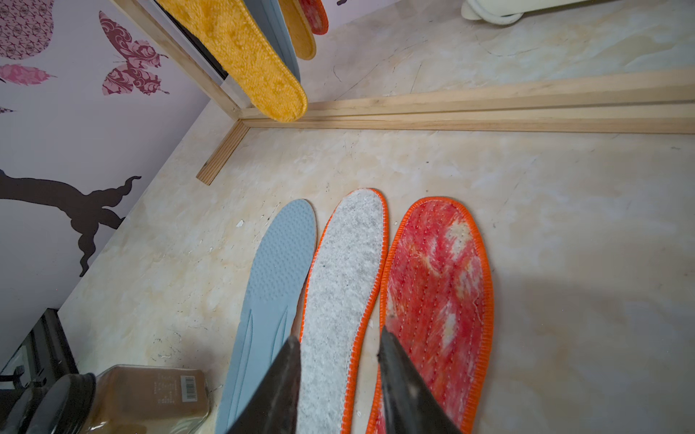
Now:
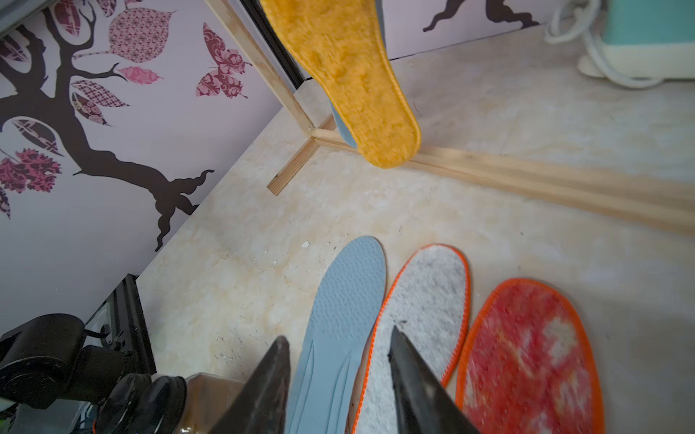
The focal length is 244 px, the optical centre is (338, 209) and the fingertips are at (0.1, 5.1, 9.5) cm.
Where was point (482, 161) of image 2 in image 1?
[387, 103]
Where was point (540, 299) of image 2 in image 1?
[442, 210]
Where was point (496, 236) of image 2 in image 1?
[407, 169]
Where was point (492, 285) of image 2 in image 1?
[405, 211]
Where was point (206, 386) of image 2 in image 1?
[124, 377]
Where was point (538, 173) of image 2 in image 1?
[429, 102]
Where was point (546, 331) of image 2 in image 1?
[447, 235]
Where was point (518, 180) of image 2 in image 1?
[419, 115]
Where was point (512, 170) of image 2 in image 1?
[411, 105]
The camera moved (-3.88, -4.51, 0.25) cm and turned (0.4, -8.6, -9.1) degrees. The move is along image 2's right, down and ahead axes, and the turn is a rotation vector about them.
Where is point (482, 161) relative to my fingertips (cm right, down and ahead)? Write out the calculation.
In image 1: (387, 103)
Lens distortion: small, but non-square pixels can throw off triangulation
Depth ≈ 24.1 cm
Right of the camera ≈ 14.3 cm
Down from the camera ≈ -4.4 cm
Offset = (right, down, depth) - fingertips = (14.3, -4.4, 24.1) - (0.1, 5.1, 9.5) = (14.2, -9.5, 14.6) cm
Between the fingers? no
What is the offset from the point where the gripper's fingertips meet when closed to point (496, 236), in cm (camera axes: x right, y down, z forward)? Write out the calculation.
In image 1: (407, 169)
Lens distortion: small, but non-square pixels can throw off triangulation
Depth ≈ 23.0 cm
Right of the camera = (x - centre x) · depth / focal length = (496 - 338) · 23.0 / 244 = 14.9 cm
Down from the camera = (y - centre y) · depth / focal length = (236 - 209) · 23.0 / 244 = 2.5 cm
Offset = (right, down, depth) - fingertips = (14.9, 2.5, 23.0) - (0.1, 5.1, 9.5) = (14.8, -2.6, 13.5) cm
Between the fingers? no
